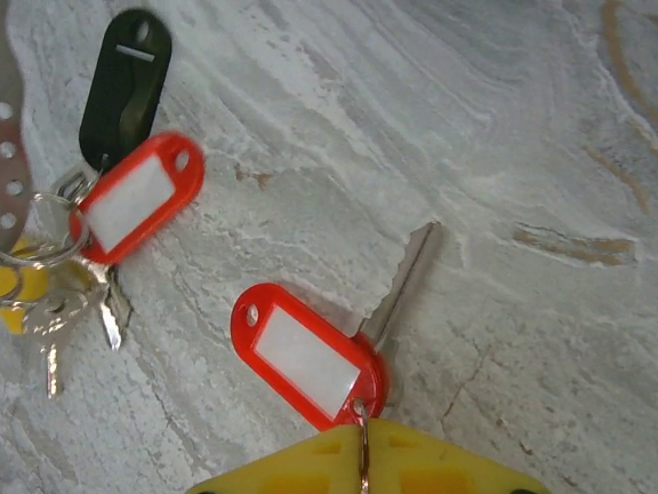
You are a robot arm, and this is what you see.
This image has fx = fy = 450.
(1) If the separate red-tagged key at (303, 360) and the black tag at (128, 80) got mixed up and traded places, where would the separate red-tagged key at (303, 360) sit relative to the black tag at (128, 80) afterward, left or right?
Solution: left
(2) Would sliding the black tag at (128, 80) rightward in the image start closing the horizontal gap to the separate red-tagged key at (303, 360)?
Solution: yes
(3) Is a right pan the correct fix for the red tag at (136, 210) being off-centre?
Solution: no
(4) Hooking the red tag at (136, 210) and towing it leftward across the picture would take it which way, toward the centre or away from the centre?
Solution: away from the centre
